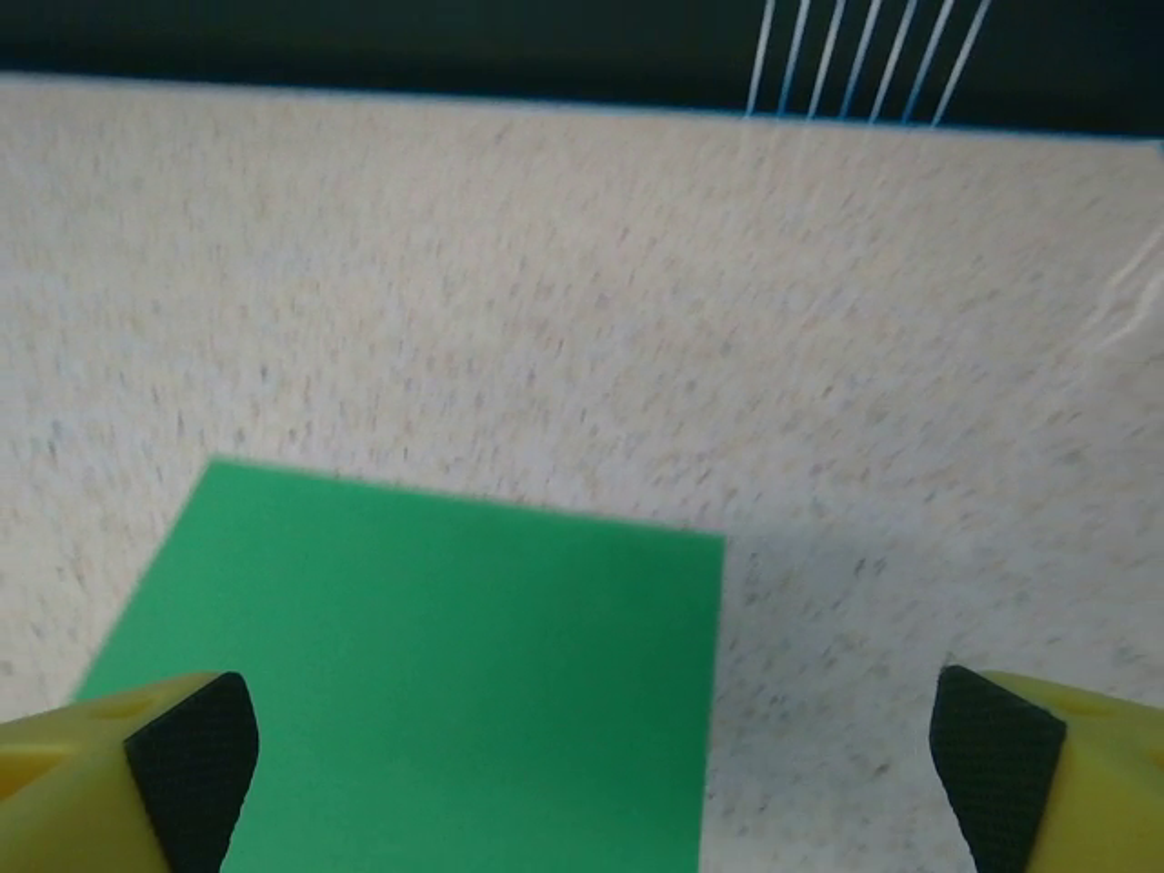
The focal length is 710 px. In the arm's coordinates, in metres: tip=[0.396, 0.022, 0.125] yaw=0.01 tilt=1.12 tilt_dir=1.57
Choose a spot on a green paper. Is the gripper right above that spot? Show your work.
Green paper: at (479, 677)
Where the gripper would land: (586, 851)
Gap right in the picture ≈ -0.033 m
Gap up in the picture ≈ 0.046 m
Picture right, in the arm's axes = (cos(yaw), sin(yaw)) = (cos(0.01), sin(0.01)) = (1.000, 0.010)
Picture up, in the arm's axes = (-sin(yaw), cos(yaw)) = (-0.010, 1.000)
Move = gap right × picture right + gap up × picture up = -0.033 × (1.000, 0.010) + 0.046 × (-0.010, 1.000) = (-0.033, 0.046) m
Goal = tip + move = (0.396, 0.022) + (-0.033, 0.046) = (0.363, 0.068) m
Distance to move = √((-0.033)² + 0.046²) = 0.057 m
Lined up (within 0.02 m)? 0.057 ≥ 0.02, so no
